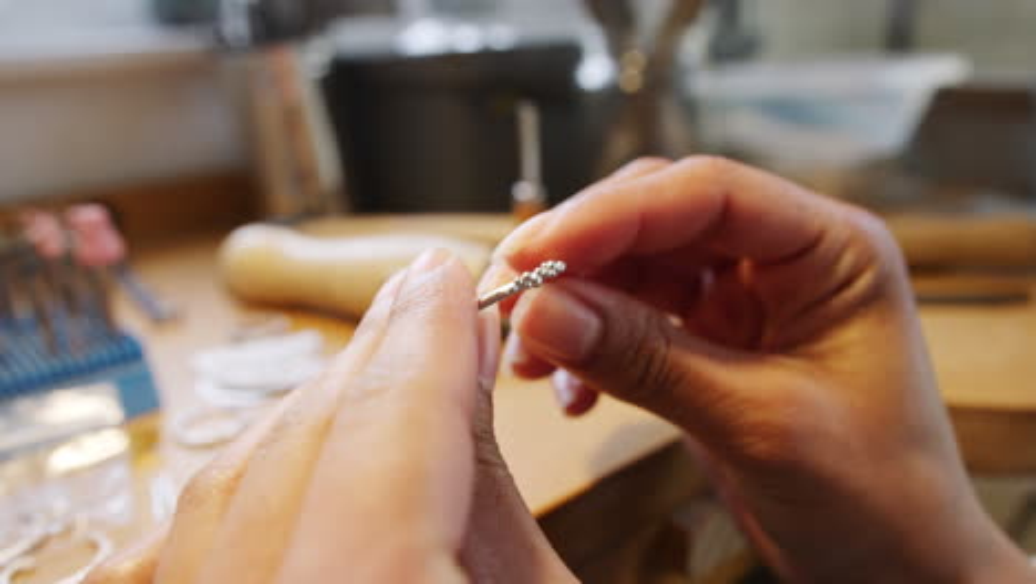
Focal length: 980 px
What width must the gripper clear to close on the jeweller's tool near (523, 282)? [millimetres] 3
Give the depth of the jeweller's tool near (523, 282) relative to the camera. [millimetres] 198
